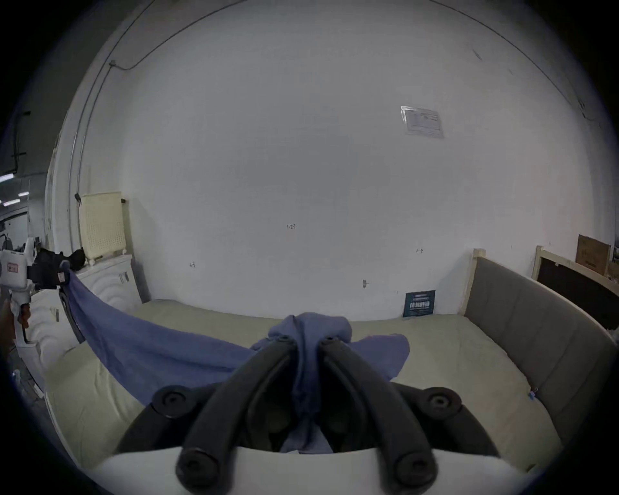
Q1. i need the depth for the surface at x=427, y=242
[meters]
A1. Roughly 0.76 meters.

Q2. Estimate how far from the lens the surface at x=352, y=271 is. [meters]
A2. 0.84 meters.

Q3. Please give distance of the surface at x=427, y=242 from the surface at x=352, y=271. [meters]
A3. It comes to 0.40 meters.

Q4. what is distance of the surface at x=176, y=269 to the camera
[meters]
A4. 0.98 meters.

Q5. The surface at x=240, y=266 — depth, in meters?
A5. The camera is 0.90 meters from the surface at x=240, y=266.

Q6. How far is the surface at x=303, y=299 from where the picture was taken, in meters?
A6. Maybe 0.89 meters.

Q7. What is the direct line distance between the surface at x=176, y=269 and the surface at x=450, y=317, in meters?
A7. Just about 1.61 meters.

